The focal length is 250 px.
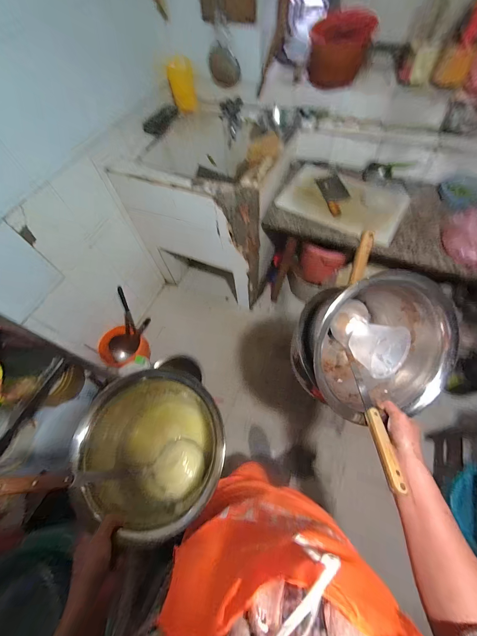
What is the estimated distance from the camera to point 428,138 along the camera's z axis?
98.4 cm

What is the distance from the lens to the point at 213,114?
1285mm

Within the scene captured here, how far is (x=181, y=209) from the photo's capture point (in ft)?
4.393

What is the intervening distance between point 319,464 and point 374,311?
3.100ft

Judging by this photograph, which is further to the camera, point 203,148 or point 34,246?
point 203,148

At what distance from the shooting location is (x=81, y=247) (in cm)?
110.4

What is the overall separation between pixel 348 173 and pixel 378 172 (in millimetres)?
124

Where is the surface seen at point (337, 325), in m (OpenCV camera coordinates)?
(0.217, 0.017, 0.559)

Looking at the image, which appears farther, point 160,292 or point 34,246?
point 160,292

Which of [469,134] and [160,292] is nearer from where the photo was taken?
[469,134]

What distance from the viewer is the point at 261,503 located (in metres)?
0.415

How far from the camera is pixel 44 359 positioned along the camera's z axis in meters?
0.830

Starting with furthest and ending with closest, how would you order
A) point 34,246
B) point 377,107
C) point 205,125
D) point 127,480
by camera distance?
point 205,125
point 377,107
point 34,246
point 127,480

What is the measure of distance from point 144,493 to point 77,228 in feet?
3.436

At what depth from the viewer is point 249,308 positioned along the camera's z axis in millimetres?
1519

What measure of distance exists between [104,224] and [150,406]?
0.979 meters

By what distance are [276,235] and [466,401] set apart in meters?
1.244

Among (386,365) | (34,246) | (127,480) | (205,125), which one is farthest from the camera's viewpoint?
(205,125)

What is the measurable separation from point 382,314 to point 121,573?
0.620 m

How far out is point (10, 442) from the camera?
808mm

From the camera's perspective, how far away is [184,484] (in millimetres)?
487

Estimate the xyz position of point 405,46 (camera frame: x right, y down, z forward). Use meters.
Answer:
(0.611, -0.992, 0.930)

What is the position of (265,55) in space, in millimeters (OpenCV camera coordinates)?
(110, -1074, 1040)
